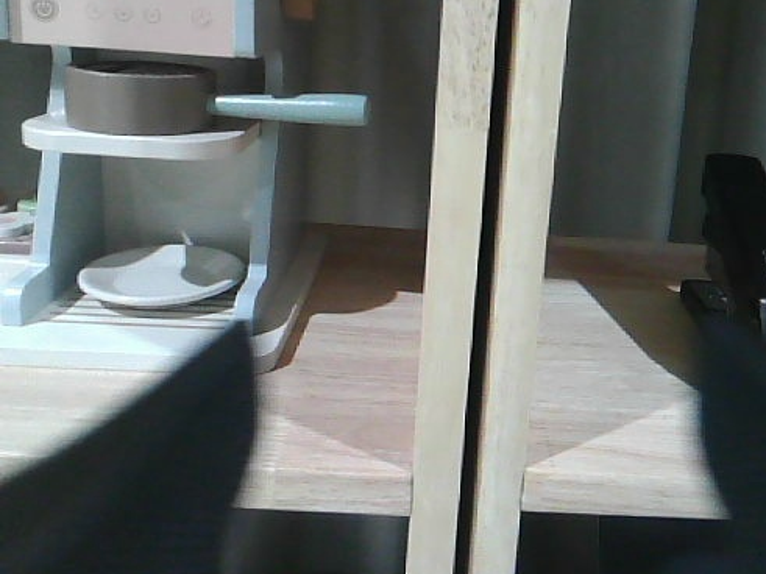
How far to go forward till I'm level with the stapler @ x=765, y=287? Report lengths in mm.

~229 mm

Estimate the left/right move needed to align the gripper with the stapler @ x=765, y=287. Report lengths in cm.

14.1 cm to the right

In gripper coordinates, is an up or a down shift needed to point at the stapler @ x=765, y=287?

down

